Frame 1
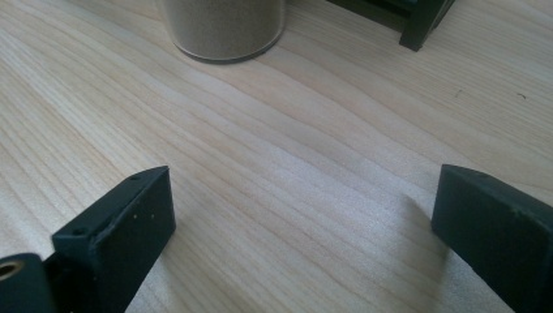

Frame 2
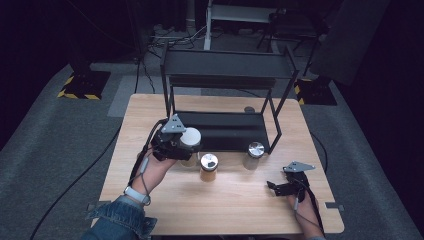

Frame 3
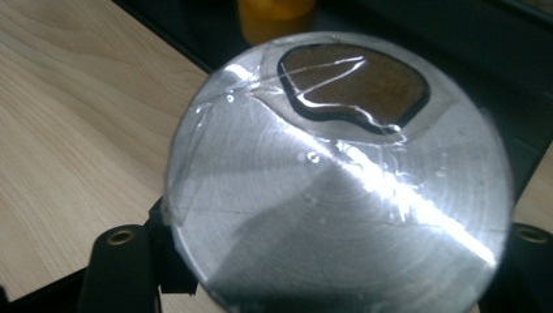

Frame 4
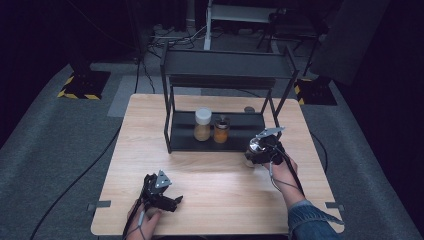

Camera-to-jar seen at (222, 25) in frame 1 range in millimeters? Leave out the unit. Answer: 121
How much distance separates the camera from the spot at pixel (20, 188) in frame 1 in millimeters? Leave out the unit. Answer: 112
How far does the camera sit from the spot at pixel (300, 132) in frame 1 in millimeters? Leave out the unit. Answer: 123
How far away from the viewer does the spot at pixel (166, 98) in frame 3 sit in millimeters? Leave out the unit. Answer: 224
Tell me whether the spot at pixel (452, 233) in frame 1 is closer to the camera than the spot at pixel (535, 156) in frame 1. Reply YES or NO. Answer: YES
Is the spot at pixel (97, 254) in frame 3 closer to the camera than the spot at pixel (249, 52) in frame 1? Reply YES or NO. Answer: YES
